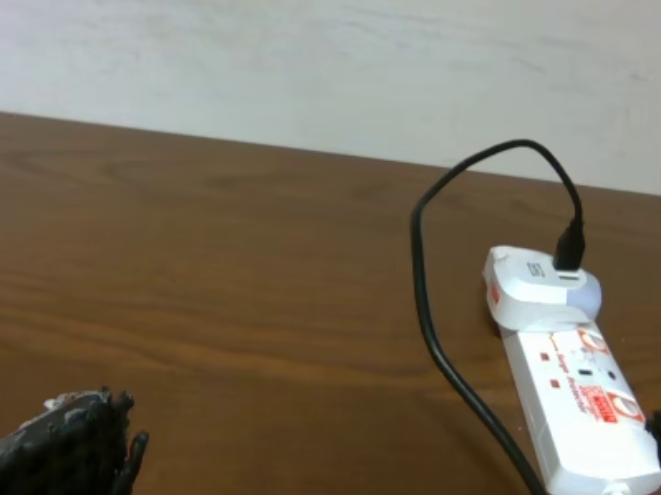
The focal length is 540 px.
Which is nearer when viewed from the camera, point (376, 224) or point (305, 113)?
point (376, 224)

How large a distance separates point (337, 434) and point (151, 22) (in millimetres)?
465

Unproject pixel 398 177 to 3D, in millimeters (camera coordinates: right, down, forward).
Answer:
(74, -75, 574)

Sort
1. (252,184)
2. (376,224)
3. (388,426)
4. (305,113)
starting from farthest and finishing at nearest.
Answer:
(305,113) → (252,184) → (376,224) → (388,426)

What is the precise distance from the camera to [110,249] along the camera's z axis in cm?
42.4

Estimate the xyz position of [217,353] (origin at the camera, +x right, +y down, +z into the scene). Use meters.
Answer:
(-0.067, 0.064, 0.335)

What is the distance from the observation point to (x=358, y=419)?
0.297 meters

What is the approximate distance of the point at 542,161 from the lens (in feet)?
1.935

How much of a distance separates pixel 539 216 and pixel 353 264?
0.705 ft

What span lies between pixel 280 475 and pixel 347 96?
1.369ft

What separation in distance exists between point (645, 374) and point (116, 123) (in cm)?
57.7

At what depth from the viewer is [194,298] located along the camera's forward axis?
0.379 metres

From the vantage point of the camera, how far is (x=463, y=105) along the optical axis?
1.860ft

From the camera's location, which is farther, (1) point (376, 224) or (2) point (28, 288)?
(1) point (376, 224)

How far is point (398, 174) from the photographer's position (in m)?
0.578

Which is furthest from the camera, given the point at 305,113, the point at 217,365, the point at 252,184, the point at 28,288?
the point at 305,113

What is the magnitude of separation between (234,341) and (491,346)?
0.168 m

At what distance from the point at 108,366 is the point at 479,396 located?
0.709 ft

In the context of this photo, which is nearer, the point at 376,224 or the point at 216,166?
the point at 376,224

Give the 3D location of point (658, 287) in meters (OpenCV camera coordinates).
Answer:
(0.281, 0.034, 0.434)

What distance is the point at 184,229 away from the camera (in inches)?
17.90

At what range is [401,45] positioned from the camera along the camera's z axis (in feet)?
1.781

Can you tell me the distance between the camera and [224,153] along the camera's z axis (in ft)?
1.946
